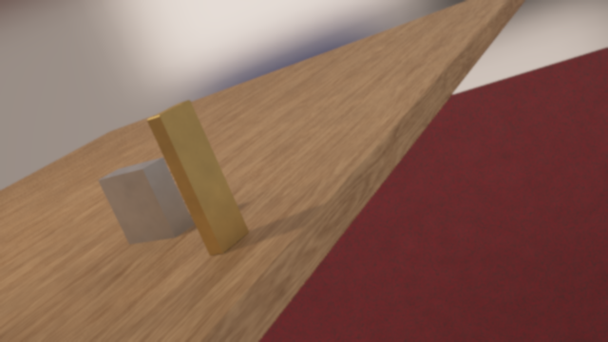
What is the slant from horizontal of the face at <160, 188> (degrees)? 90
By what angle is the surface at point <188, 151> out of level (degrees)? 90
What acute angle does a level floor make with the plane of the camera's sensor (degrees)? 77
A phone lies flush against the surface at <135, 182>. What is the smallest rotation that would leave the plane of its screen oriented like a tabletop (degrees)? 90
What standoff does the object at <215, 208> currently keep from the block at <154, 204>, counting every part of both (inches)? 3.6
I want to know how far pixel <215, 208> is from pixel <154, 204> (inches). 4.7
